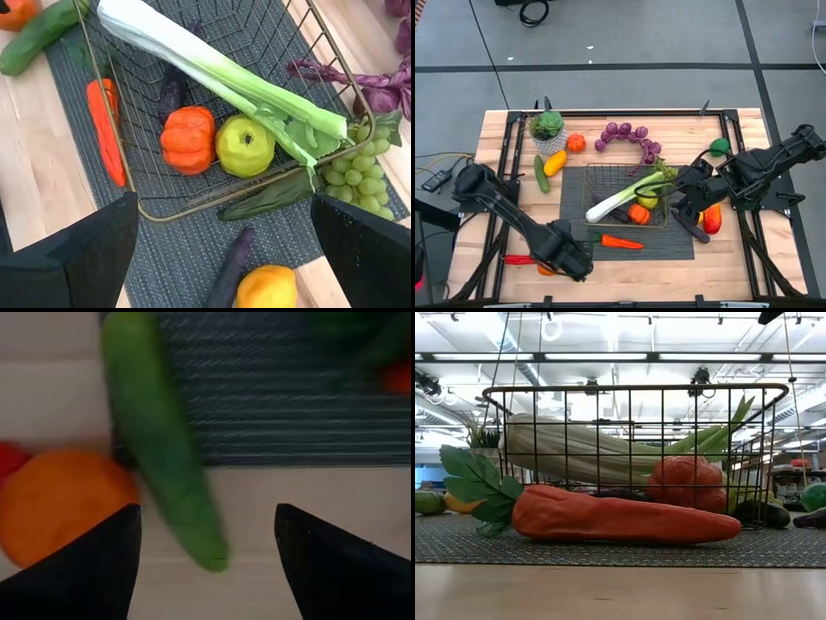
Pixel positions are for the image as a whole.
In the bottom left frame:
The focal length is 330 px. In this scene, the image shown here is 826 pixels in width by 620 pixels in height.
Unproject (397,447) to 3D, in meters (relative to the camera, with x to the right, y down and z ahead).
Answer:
(0.120, -0.011, 0.217)

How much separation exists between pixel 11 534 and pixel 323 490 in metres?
0.187

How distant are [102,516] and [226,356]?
0.372 feet

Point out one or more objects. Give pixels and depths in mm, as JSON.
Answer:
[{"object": "cucumber", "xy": [157, 438], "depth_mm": 176}, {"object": "orange", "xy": [56, 501], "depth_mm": 160}]

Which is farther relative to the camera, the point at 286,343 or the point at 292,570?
the point at 286,343

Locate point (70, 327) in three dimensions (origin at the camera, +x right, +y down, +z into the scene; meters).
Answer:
(-0.078, -0.079, 0.184)

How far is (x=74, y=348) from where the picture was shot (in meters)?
0.188

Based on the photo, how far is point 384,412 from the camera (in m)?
0.209

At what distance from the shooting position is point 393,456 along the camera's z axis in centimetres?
21.9

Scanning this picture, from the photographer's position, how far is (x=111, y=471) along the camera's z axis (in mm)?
177

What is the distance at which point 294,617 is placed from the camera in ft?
0.859

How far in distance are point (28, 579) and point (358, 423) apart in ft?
0.668

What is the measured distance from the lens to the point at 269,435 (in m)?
0.211

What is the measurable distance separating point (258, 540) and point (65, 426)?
0.151m

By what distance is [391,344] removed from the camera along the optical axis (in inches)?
7.13

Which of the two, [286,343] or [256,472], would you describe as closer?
[286,343]

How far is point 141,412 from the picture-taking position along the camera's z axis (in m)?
0.173

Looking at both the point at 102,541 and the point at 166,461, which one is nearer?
the point at 102,541
